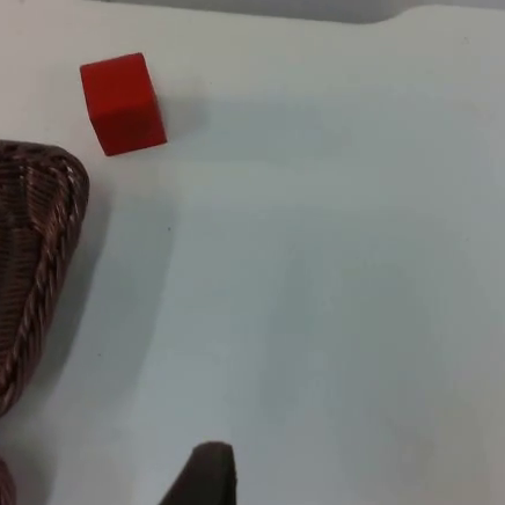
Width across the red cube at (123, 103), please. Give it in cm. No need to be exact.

5 cm.

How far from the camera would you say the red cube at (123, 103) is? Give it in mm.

510 mm.

